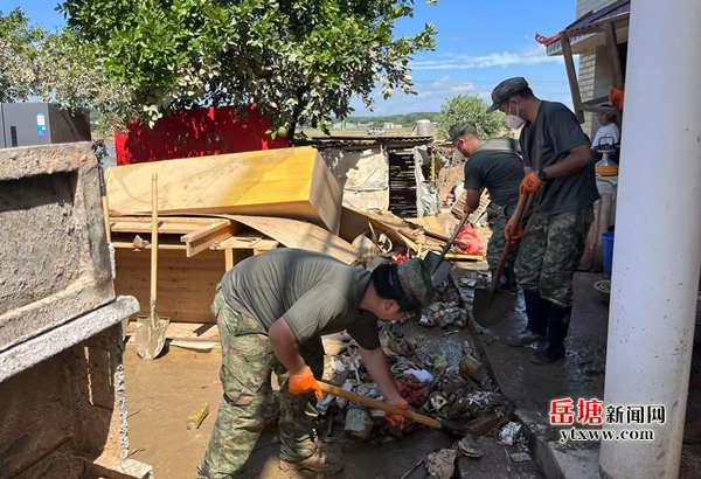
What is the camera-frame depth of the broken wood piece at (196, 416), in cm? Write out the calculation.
Edge pixels: (206, 402), (188, 429)
Real span across the line of sight ≈ 25.1 cm
Span in the image = √((206 - 188)² + (429 - 402)²) = 32 px
Focal length ≈ 550 px
Depth = focal length × real span / span in the image = 550 × 25.1 / 32 = 431.4 cm
